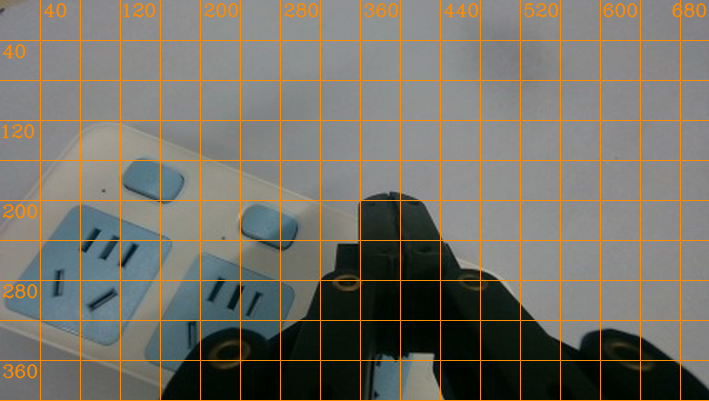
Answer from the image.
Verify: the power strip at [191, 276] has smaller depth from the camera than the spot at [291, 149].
Yes.
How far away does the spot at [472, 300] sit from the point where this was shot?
~2.6 inches.
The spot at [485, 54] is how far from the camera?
~8.3 inches.
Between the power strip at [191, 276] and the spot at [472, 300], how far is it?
~3.4 inches.
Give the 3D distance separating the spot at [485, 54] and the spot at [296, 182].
~5.5 inches.
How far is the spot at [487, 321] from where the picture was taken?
~2.4 inches.
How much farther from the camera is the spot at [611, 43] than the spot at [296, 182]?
~2.9 inches.
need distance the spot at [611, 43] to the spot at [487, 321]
~10.2 inches.
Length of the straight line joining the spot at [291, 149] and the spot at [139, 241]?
~3.0 inches.
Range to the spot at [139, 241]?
~4.5 inches.
